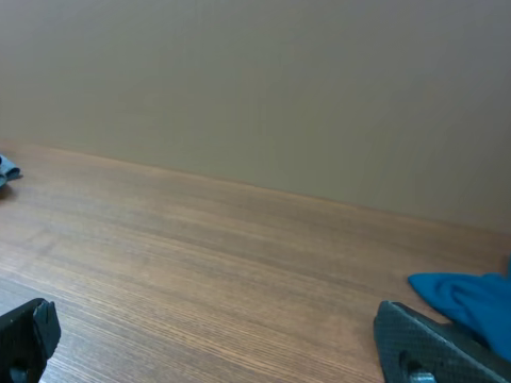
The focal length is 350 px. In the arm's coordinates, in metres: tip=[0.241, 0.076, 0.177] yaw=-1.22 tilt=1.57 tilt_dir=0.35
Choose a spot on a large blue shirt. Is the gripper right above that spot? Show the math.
Large blue shirt: pixel (497, 293)
Going straight down, the gripper lands: below the picture
Error right in the picture ≈ 0.308 m
Error up in the picture ≈ 0.219 m
Picture right, in the arm's axes = (cos(yaw), sin(yaw)) = (cos(-1.22), sin(-1.22)) = (0.344, -0.939)
Picture up, in the arm's axes = (-sin(yaw), cos(yaw)) = (0.939, 0.344)
Move = error right × picture right + error up × picture up = 0.308 × (0.344, -0.939) + 0.219 × (0.939, 0.344) = (0.312, -0.214) m
New position = tip + move = (0.241, 0.076) + (0.312, -0.214) = (0.553, -0.138) m
Distance to move = √(0.312² + (-0.214)²) = 0.378 m
Lined up (within 0.02 m)? 0.378 ≥ 0.02, so no
